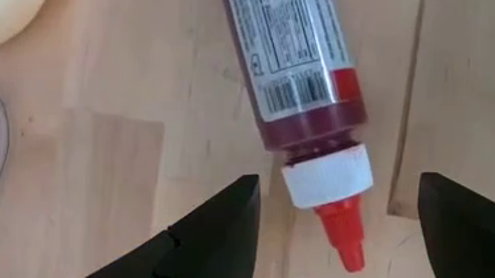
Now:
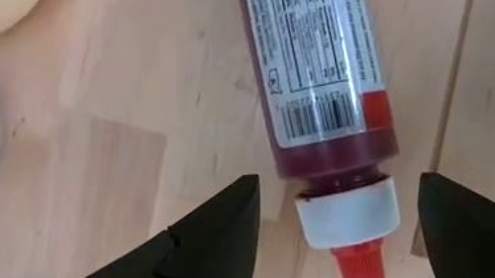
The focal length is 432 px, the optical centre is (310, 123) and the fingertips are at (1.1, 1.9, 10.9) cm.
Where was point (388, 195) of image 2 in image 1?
[361, 158]
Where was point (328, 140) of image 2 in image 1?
[306, 112]
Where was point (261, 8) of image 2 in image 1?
[241, 3]
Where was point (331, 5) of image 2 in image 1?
out of view
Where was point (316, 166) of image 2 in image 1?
[297, 134]
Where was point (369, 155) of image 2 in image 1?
[342, 123]
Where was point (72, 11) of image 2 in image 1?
[70, 17]
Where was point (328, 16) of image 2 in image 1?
[299, 6]
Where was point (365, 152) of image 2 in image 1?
[338, 121]
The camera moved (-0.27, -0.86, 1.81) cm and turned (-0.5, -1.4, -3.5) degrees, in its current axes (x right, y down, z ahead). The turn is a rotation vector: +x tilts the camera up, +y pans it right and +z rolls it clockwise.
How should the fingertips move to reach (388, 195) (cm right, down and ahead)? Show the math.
Same point in image 1: (361, 158)
Lens distortion: small
Without the rotation = (361, 158) rotated by (0.5, 1.4, 3.5) degrees = (370, 158)
Disparity in y = 158 - 195 = -37 px
Pixels from centre = 158 - 123 = 35 px
Depth = (focal length * move down - pixels from centre * move ahead) / disparity = (432 * (-0.86) - 35 * 1.81) / (-37) = (-371.52 - 63.35) / (-37) = -434.87 / (-37) = 11.8 cm
Right of the camera = (x - centre x) * depth / focal length = (388 - 310) * 11.8 / 432 = 2.1 cm
Down from the camera = (y - centre y) * depth / focal length = (195 - 123) * 11.8 / 432 = 2.0 cm
Offset = (right, down, depth) - fingertips = (2.1, 2.0, 11.8) - (1.1, 1.9, 10.9) = (1.0, 0.1, 0.9) cm
Between the fingers? maybe
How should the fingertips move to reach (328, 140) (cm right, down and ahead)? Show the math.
Same point in image 1: (306, 112)
Lens distortion: small
Without the rotation = (306, 112) rotated by (0.5, 1.4, 3.5) degrees = (317, 108)
Disparity in y = 108 - 140 = -32 px
Pixels from centre = 108 - 123 = -15 px
Depth = (focal length * move down - pixels from centre * move ahead) / disparity = (432 * (-0.86) - (-15) * 1.81) / (-32) = (-371.52 - (-27.15)) / (-32) = -344.37 / (-32) = 10.8 cm
Right of the camera = (x - centre x) * depth / focal length = (328 - 310) * 10.8 / 432 = 0.5 cm
Down from the camera = (y - centre y) * depth / focal length = (140 - 123) * 10.8 / 432 = 0.4 cm
Offset = (right, down, depth) - fingertips = (0.5, 0.4, 10.8) - (1.1, 1.9, 10.9) = (-0.6, -1.5, -0.1) cm
Between the fingers? maybe
